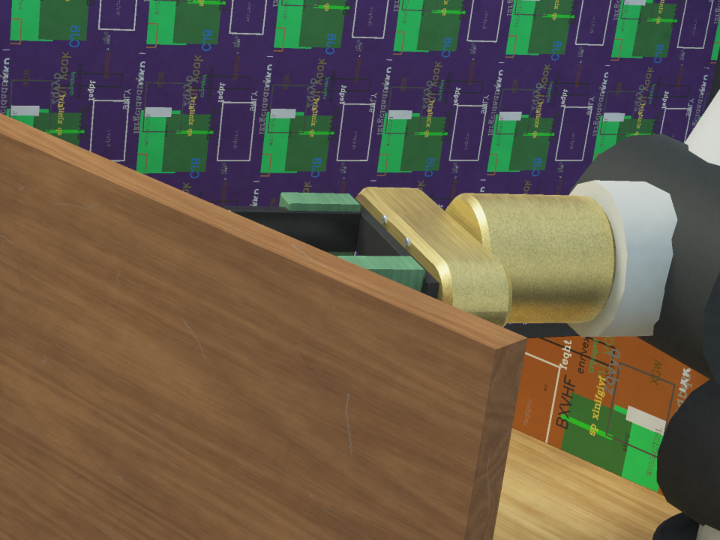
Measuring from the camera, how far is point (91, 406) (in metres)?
0.765

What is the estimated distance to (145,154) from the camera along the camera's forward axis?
1.008m

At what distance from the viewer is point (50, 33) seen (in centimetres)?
95.7

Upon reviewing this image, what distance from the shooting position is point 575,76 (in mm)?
1107

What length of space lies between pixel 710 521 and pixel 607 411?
206 mm

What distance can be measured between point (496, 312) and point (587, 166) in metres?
0.375

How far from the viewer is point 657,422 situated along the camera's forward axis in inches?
50.60

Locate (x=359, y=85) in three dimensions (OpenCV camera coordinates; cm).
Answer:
(0.0, -11.8, 104.7)

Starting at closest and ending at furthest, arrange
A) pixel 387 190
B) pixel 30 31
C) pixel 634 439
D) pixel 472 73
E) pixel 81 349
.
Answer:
pixel 81 349 < pixel 387 190 < pixel 30 31 < pixel 472 73 < pixel 634 439

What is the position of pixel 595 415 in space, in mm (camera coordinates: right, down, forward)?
(189, 118, 1322)

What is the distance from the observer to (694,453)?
1.118m

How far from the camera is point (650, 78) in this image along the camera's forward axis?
3.713 ft

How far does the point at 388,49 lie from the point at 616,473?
0.450 m

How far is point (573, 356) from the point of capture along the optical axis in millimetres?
1324

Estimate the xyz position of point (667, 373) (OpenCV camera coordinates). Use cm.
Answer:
(23.8, 8.0, 127.0)

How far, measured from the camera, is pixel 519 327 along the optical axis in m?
1.167

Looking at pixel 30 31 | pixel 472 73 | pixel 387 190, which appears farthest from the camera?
pixel 472 73

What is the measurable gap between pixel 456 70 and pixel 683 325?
11.58 inches

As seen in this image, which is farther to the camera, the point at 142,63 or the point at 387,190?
the point at 142,63

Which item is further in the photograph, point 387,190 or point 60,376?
point 387,190

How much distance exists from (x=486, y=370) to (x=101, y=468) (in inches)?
9.53

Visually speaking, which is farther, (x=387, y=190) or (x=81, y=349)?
(x=387, y=190)
